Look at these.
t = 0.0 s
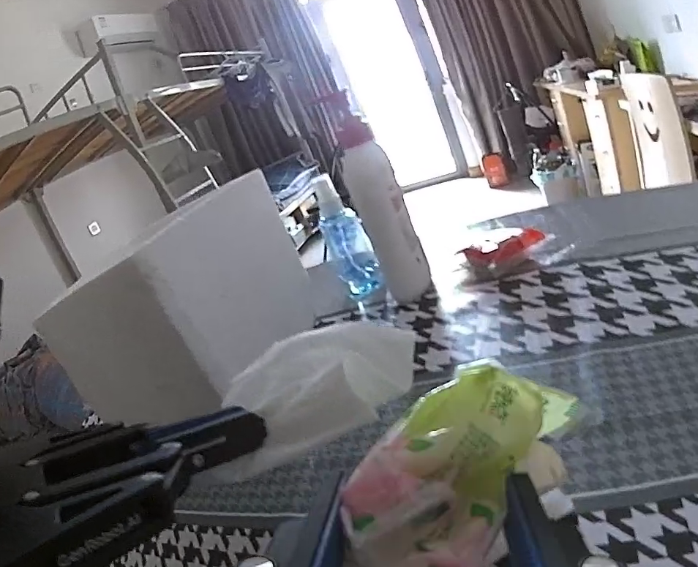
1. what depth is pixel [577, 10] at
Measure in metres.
It's about 2.78 m away.
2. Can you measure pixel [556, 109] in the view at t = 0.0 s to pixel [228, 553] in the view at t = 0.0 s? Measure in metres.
I get 2.93 m.
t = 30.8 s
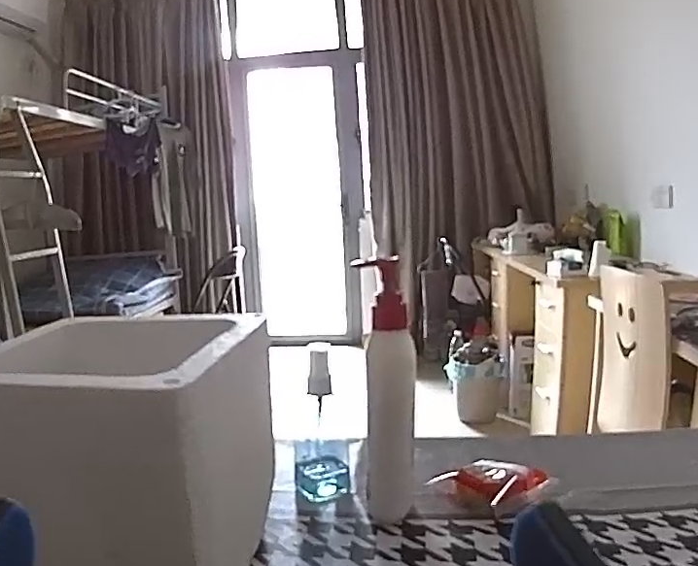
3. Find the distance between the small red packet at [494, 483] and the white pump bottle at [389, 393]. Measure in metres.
Around 0.12 m, point to point.
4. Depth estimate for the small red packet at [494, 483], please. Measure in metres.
It's about 0.44 m away.
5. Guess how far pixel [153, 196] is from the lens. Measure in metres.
It's 3.89 m away.
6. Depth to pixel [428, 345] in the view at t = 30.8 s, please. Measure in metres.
Somewhere near 3.52 m.
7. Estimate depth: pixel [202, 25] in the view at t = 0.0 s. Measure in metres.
Roughly 3.60 m from the viewpoint.
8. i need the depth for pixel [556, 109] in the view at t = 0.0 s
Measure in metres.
Pixel [556, 109] in the view at t = 0.0 s sits about 2.48 m away.
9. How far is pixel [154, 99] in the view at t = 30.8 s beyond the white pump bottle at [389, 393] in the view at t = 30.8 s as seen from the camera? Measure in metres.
My estimate is 3.41 m.
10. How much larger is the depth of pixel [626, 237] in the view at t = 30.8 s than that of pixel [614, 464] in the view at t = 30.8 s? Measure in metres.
It's 2.00 m farther away.
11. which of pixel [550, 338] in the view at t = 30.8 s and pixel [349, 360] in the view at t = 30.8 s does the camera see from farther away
Pixel [349, 360] in the view at t = 30.8 s.
